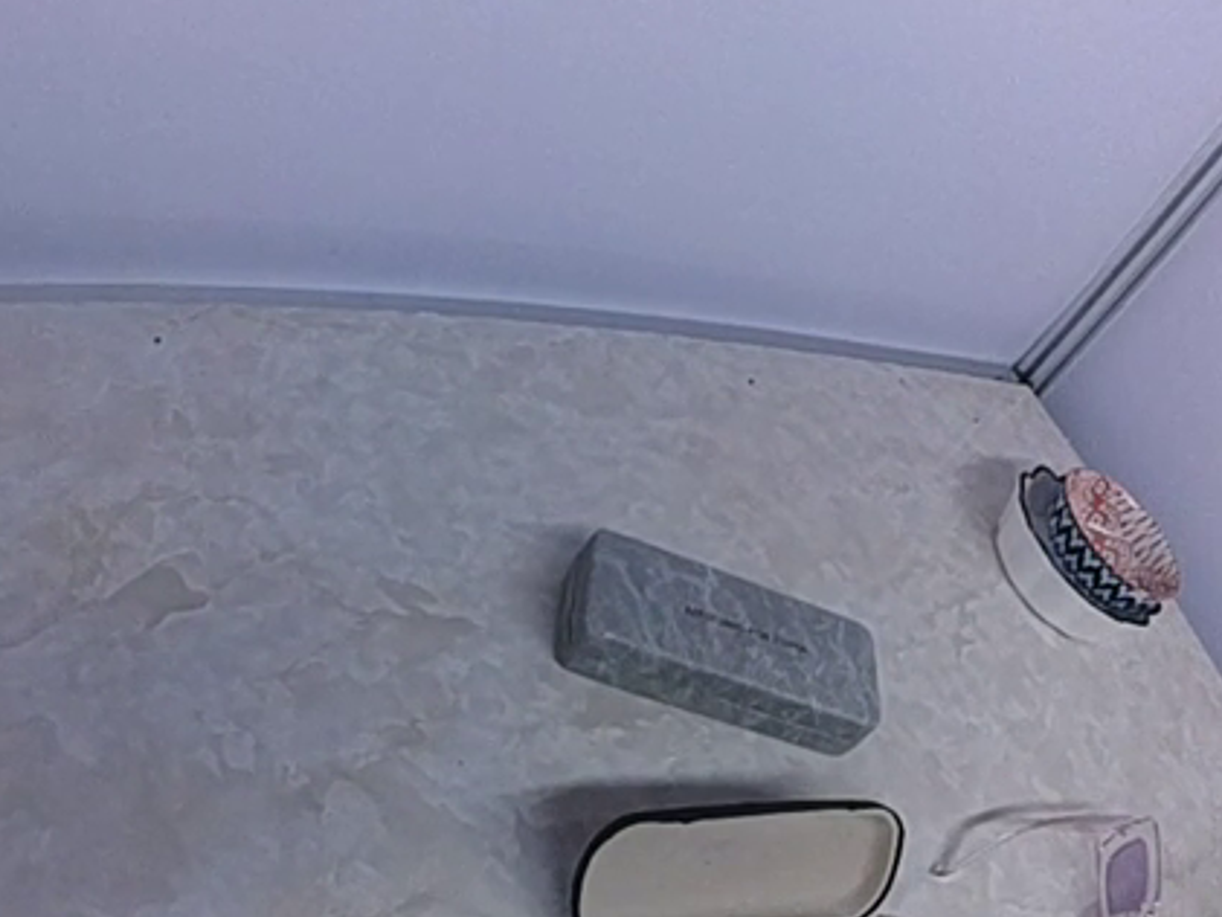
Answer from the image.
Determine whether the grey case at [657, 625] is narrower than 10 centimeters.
Yes
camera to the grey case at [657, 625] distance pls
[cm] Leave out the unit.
46.5
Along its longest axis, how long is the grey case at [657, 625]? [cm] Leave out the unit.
16.5
